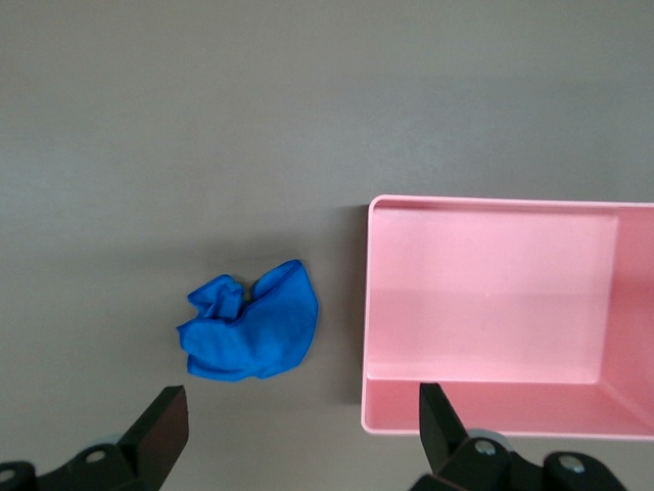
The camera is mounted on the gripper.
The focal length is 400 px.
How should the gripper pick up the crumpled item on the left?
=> Pinch a raised fold of the blue cloth and lift it gently.
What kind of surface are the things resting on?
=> A plain grey surface
Taking depth into account, what's the distance between the surface at (x=521, y=325) and the pink opaque bin at (x=491, y=297)?
=> 5.5 centimeters
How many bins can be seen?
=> One
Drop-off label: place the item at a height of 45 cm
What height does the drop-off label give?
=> 45 cm
distance from camera to the surface at (x=483, y=26)?
=> 44.3 centimeters
